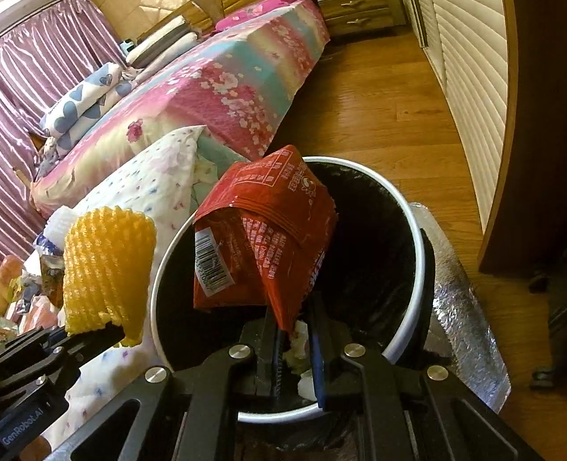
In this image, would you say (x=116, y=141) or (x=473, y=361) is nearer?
(x=473, y=361)

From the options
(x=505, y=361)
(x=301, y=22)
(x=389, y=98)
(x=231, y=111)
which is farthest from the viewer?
(x=301, y=22)

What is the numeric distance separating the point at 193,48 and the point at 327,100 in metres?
0.970

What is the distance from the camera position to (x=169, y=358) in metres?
0.140

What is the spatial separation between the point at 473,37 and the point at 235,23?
174.4 centimetres

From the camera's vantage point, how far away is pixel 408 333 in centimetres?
11.0

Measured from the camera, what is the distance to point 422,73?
3.425 feet

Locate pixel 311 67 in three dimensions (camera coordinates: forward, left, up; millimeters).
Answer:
(1223, -136, 833)

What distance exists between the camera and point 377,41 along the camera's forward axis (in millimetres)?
1488

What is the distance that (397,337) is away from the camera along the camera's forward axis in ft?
0.357

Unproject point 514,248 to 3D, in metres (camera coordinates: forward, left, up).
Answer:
(0.378, -0.431, -0.035)

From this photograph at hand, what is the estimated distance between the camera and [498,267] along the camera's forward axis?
17.07 inches

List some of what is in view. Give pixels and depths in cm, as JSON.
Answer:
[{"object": "red snack wrapper", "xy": [268, 233], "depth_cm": 10.5}, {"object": "black trash bin", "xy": [408, 331], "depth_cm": 11.0}]

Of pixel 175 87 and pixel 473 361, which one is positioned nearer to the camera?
pixel 473 361

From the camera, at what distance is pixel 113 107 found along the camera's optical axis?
134.6cm

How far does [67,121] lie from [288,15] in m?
1.483

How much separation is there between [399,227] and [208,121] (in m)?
0.614

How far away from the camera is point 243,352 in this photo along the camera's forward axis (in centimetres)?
7.7
